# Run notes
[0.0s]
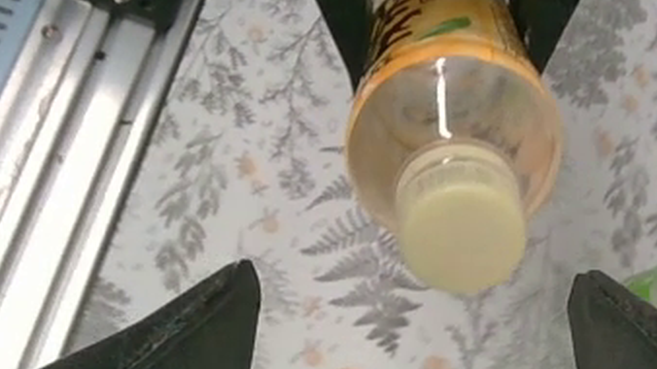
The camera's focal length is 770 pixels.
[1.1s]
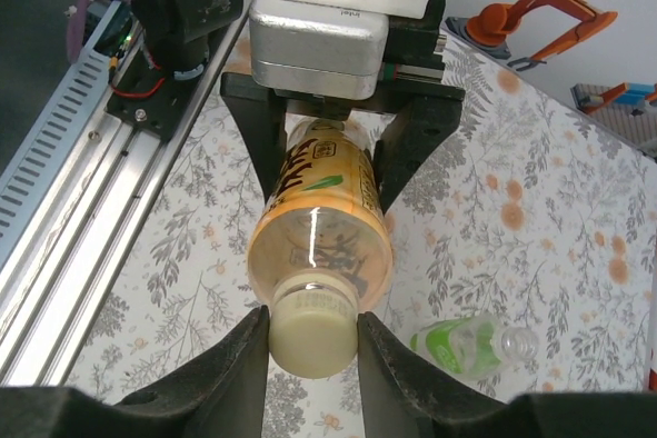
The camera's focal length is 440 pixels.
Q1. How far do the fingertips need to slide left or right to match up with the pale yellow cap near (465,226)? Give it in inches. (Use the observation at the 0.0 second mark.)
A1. right by 0.5 inches

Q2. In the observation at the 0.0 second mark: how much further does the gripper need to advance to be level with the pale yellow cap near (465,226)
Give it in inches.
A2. ~0.9 inches

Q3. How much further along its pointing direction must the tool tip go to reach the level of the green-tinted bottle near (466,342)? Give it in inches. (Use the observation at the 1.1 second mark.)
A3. ~5.0 inches

